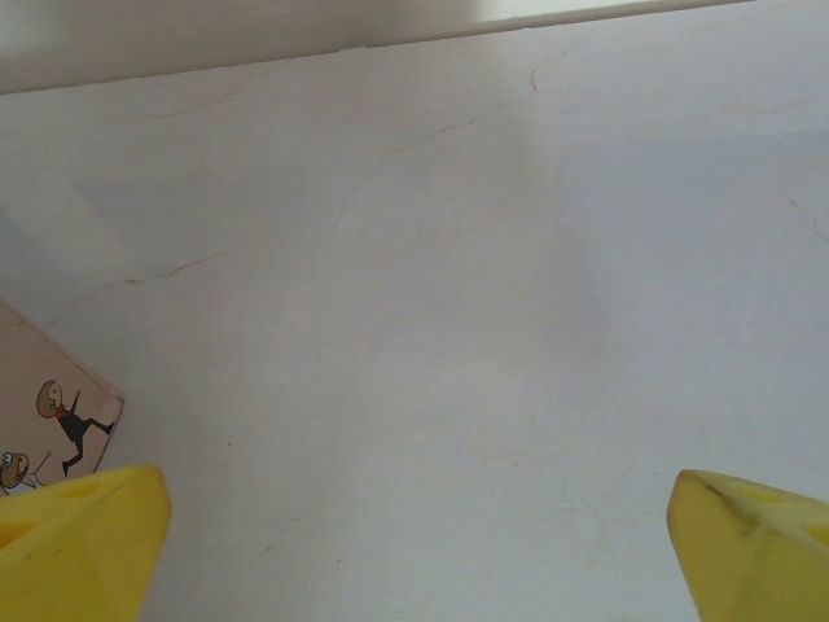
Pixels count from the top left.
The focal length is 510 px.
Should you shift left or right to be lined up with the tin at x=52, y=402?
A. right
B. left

B

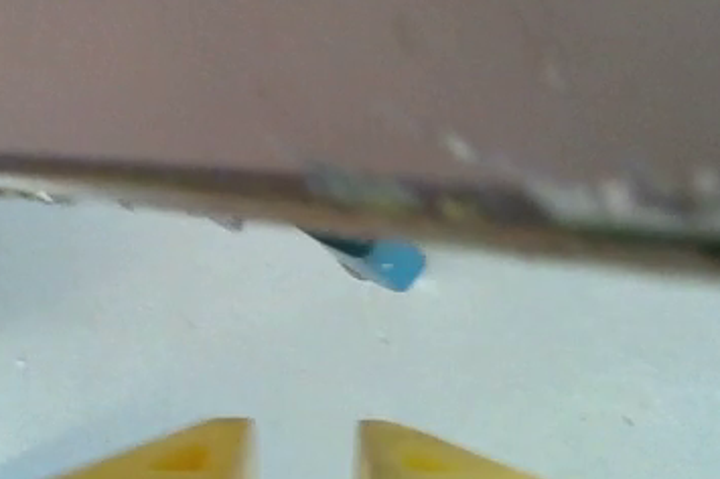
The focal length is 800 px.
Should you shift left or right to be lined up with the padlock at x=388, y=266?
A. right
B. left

A

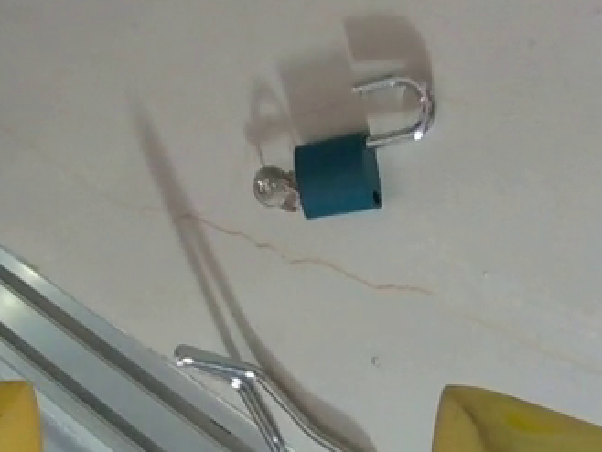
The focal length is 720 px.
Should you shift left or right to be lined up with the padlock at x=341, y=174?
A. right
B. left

A

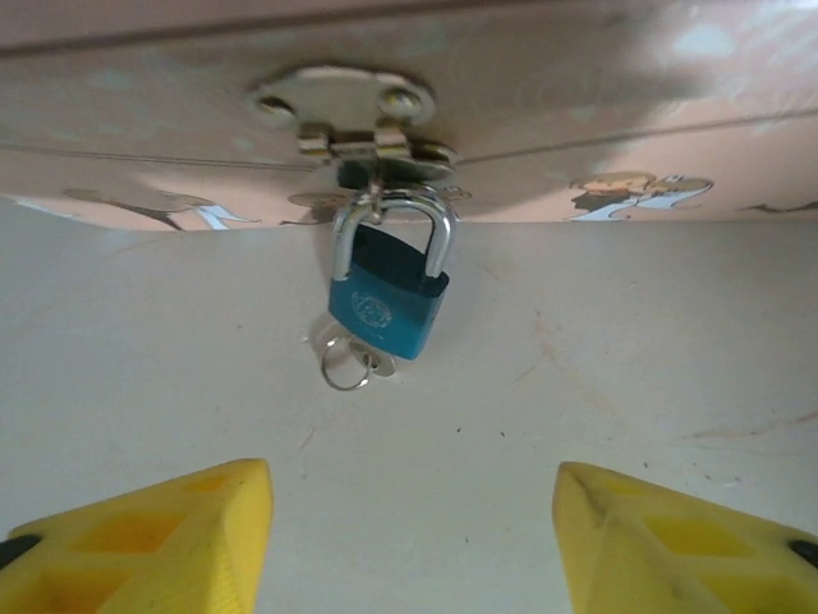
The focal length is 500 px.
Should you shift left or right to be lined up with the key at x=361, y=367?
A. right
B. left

B

